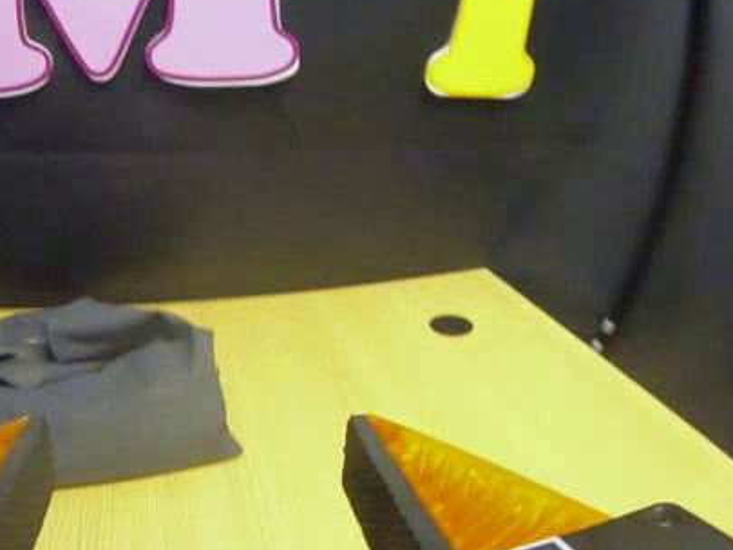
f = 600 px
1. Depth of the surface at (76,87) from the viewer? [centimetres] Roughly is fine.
46 centimetres.
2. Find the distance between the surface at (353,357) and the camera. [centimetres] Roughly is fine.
Around 64 centimetres.
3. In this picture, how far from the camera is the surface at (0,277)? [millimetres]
I'd estimate 584 millimetres.
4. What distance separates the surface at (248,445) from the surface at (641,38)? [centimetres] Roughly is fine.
roughly 75 centimetres
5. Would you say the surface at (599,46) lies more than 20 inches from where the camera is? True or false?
True
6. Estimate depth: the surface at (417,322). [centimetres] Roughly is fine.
The camera is 72 centimetres from the surface at (417,322).
